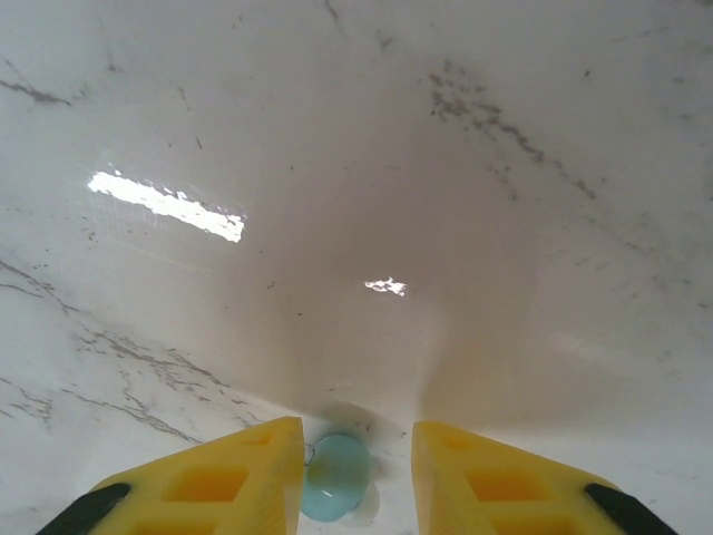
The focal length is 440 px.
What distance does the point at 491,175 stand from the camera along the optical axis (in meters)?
0.065

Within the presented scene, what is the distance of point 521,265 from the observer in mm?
73

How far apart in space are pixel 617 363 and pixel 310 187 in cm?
6.5

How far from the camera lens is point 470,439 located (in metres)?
0.079

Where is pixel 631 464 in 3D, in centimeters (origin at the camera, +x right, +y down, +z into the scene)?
(6.1, 4.3, 9.7)

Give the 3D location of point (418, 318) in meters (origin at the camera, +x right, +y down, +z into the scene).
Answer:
(0.011, 0.009, 0.081)

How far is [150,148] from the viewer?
0.068m

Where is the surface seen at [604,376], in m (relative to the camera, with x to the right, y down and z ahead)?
(0.048, 0.020, 0.084)

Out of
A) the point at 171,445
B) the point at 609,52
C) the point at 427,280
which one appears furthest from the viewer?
the point at 171,445

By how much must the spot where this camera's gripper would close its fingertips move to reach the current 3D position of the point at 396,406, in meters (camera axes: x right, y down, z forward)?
(0.008, -0.006, 0.001)

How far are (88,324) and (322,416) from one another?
0.174ft

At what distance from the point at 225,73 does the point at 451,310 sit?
0.053 meters

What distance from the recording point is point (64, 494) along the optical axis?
5.08 inches

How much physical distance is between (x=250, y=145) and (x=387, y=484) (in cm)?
8.8

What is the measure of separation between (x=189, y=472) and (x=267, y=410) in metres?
0.031

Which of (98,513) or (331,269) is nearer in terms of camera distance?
(98,513)

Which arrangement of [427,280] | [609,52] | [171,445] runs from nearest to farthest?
[609,52], [427,280], [171,445]

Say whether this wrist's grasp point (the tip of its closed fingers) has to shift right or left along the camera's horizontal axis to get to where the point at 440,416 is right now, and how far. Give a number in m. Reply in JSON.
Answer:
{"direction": "right", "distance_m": 0.018}

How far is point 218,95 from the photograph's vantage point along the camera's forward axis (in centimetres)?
6.2

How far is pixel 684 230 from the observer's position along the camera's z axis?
0.067 meters

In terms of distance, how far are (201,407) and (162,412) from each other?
11 mm

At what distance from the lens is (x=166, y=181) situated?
0.071 m

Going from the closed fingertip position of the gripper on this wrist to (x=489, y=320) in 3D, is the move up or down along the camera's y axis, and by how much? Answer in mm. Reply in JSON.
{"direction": "up", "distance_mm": 27}

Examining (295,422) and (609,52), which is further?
(295,422)

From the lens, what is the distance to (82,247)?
0.260 ft

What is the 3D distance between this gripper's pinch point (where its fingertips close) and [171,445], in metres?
0.051

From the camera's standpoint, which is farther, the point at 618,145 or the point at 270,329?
the point at 270,329
